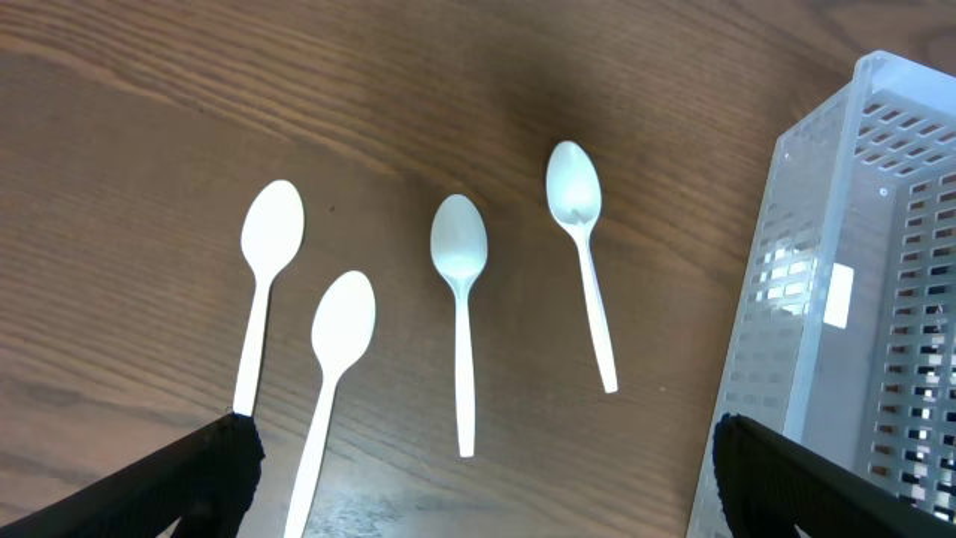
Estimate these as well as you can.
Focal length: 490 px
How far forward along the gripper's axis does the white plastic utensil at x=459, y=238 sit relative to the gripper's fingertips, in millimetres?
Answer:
Looks like 225 mm.
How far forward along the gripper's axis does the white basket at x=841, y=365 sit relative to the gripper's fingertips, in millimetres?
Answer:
Looks like 201 mm.
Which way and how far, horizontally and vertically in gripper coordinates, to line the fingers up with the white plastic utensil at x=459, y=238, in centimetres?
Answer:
Move the gripper 1.4 cm left and 5.0 cm down.
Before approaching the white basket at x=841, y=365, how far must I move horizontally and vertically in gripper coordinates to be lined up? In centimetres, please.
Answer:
The sideways and vertical offset from the gripper's axis to the white basket at x=841, y=365 is 25.1 cm right and 13.4 cm down.
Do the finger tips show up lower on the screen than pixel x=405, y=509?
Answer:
No.
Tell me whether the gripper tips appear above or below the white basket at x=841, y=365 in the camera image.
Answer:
The gripper tips appear below the white basket at x=841, y=365 in the camera image.
